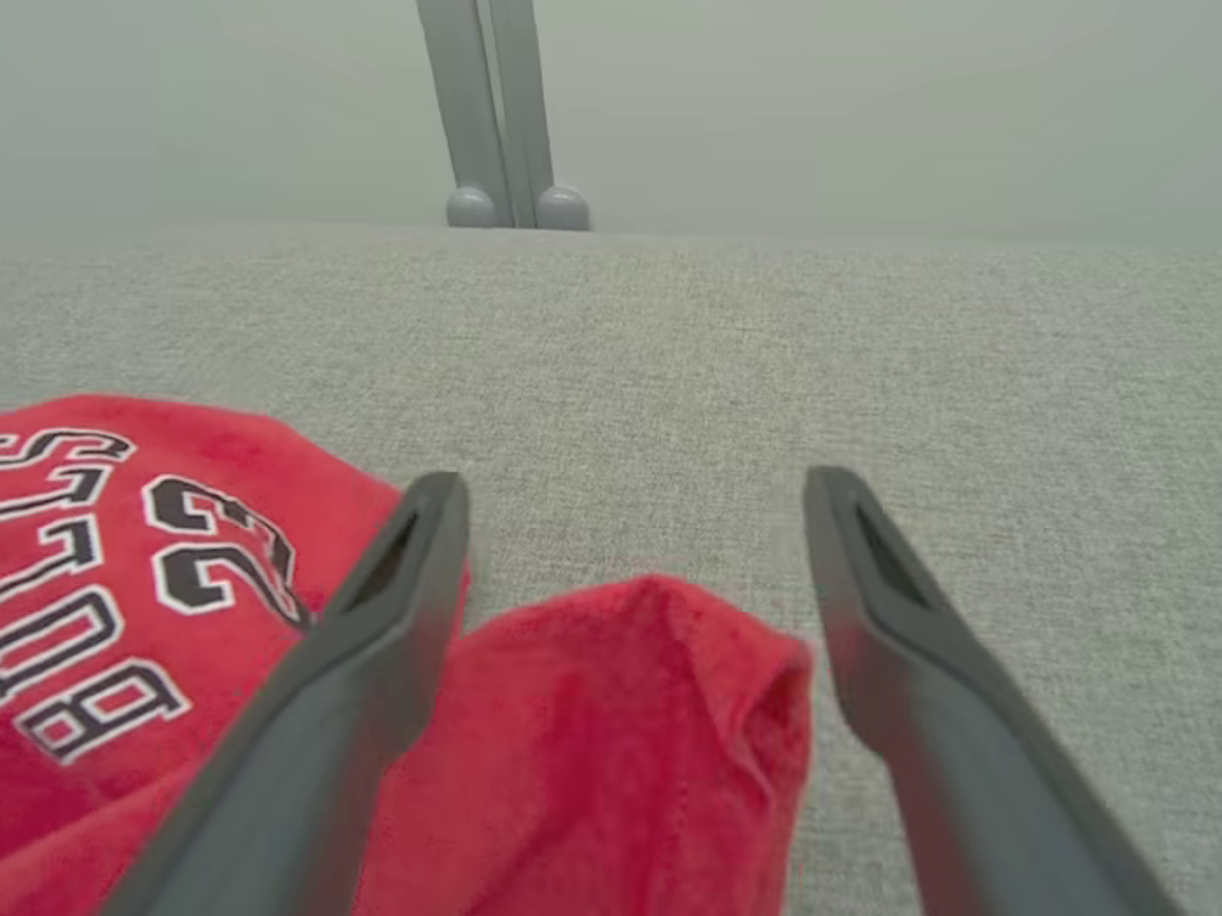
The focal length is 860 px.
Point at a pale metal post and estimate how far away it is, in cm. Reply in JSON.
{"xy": [513, 21], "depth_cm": 56.7}
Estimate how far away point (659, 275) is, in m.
0.308
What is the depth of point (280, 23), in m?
0.591
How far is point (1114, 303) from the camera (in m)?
0.281
